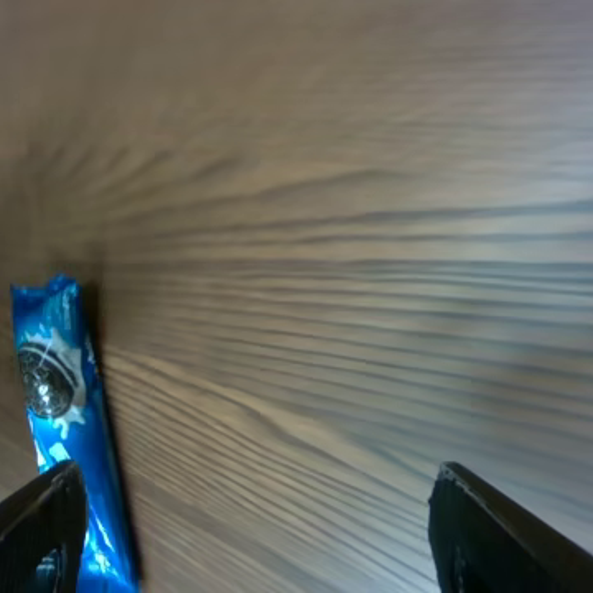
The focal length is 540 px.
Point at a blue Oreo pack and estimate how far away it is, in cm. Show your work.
Location: (53, 345)
Edges: (35, 445), (107, 431)
Size in the image = sqrt((107 - 35)**2 + (445 - 431)**2) = 73 px
Real size ~ 4.1 cm
Depth = focal length * real size / size in the image = 540 * 4.1 / 73 = 30.3 cm
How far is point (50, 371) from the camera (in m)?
0.300
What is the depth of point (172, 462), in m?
0.304
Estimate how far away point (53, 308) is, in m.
0.306
